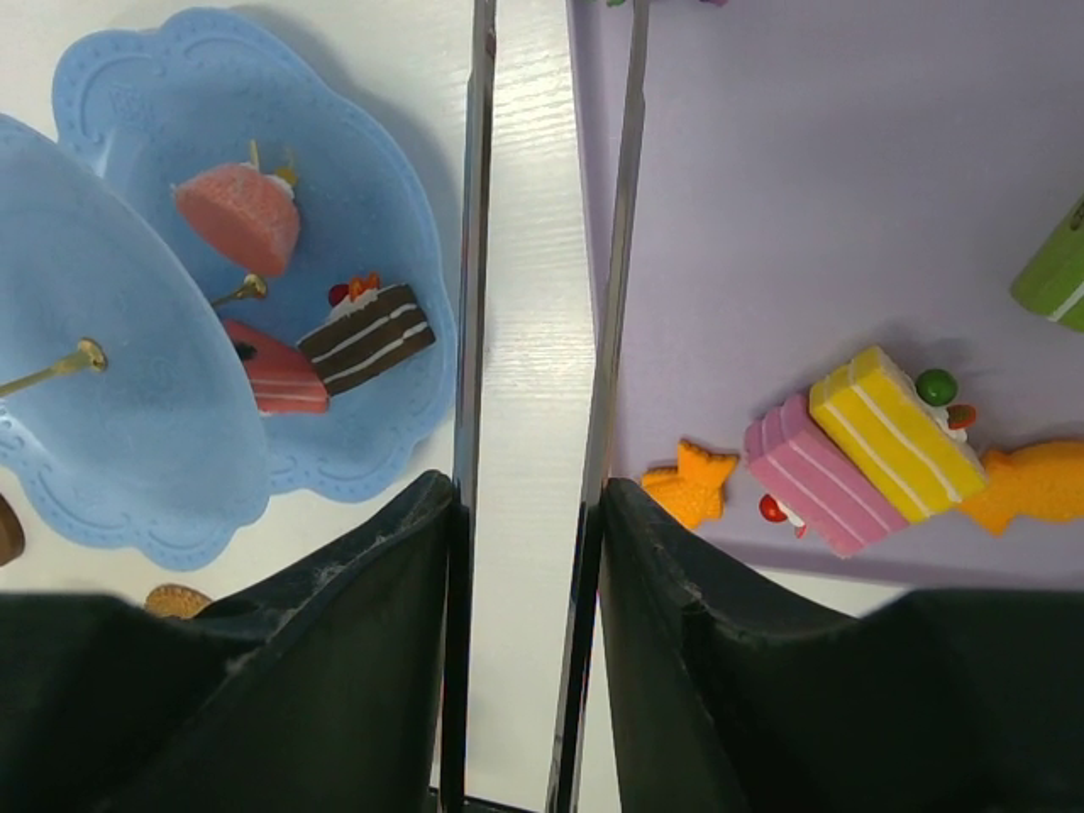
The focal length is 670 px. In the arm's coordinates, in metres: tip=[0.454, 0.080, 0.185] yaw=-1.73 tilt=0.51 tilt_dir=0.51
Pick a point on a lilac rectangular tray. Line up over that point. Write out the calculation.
Lilac rectangular tray: at (859, 161)
Where the gripper would land: (657, 280)
Offset right in the image ≈ 0.071 m
Offset up in the image ≈ 0.053 m
Image right, in the arm's axes = (cos(yaw), sin(yaw)) = (cos(-1.73), sin(-1.73)) = (-0.159, -0.987)
Image up, in the arm's axes = (-sin(yaw), cos(yaw)) = (0.987, -0.159)
Move = offset right · image right + offset up · image up = 0.071 · (-0.159, -0.987) + 0.053 · (0.987, -0.159) = (0.041, -0.079) m
Goal = tip + move = (0.454, 0.080) + (0.041, -0.079) = (0.495, 0.001) m
Distance to move = √(0.041² + (-0.079)²) = 0.089 m
Lined up before moving (within 0.02 m)? 0.089 ≥ 0.02, so no
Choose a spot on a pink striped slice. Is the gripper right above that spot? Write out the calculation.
Pink striped slice: at (800, 466)
Where the gripper would land: (657, 280)
Offset right in the image ≈ 0.070 m
Offset up in the image ≈ -0.061 m
Image right, in the arm's axes = (cos(yaw), sin(yaw)) = (cos(-1.73), sin(-1.73)) = (-0.159, -0.987)
Image up, in the arm's axes = (-sin(yaw), cos(yaw)) = (0.987, -0.159)
Move = offset right · image right + offset up · image up = 0.070 · (-0.159, -0.987) + (-0.061) · (0.987, -0.159) = (-0.071, -0.059) m
Goal = tip + move = (0.454, 0.080) + (-0.071, -0.059) = (0.383, 0.021) m
Distance to move = √((-0.071)² + (-0.059)²) = 0.092 m
Lined up (within 0.02 m)? 0.092 ≥ 0.02, so no
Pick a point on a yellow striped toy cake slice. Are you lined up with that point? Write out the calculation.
Yellow striped toy cake slice: at (868, 407)
Where the gripper would land: (657, 280)
Offset right in the image ≈ 0.089 m
Offset up in the image ≈ -0.032 m
Image right, in the arm's axes = (cos(yaw), sin(yaw)) = (cos(-1.73), sin(-1.73)) = (-0.159, -0.987)
Image up, in the arm's axes = (-sin(yaw), cos(yaw)) = (0.987, -0.159)
Move = offset right · image right + offset up · image up = 0.089 · (-0.159, -0.987) + (-0.032) · (0.987, -0.159) = (-0.046, -0.083) m
Goal = tip + move = (0.454, 0.080) + (-0.046, -0.083) = (0.408, -0.003) m
Distance to move = √((-0.046)² + (-0.083)²) = 0.095 m
Lined up (within 0.02 m)? 0.095 ≥ 0.02, so no
